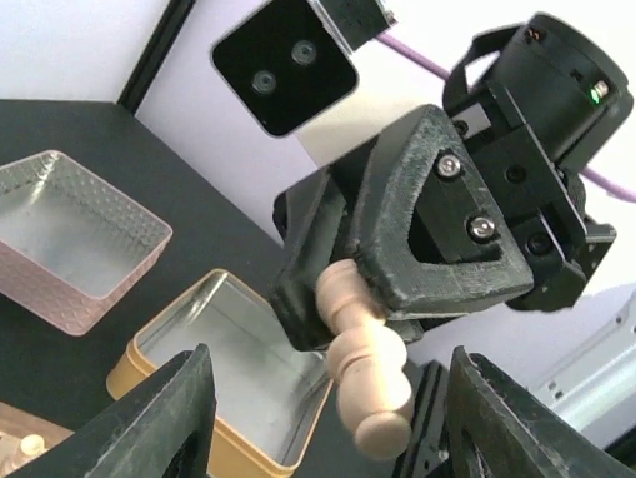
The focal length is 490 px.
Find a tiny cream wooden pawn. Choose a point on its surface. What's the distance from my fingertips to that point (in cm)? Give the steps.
Where the fingertips would meet: pixel (332, 378), depth ≈ 9.6 cm
Tiny cream wooden pawn: pixel (367, 355), depth ≈ 8.4 cm
Ahead = object depth - fingertip depth = 8.4 - 9.6 = -1.2 cm
Right of the fingertips ≈ 0.6 cm
Down from the fingertips ≈ -0.8 cm
Total distance = √(ahead² + right² + down²) = √((-1.2)² + 0.6² + (-0.8)²) = 1.6 cm
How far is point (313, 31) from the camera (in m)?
0.17
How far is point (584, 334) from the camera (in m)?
0.76
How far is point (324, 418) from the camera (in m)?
0.57
